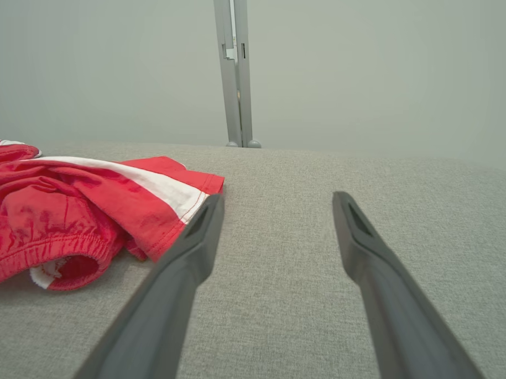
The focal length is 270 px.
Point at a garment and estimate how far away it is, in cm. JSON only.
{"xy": [45, 214], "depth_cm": 20.4}
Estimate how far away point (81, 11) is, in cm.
68.0
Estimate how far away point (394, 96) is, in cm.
68.5
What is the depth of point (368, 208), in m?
0.310
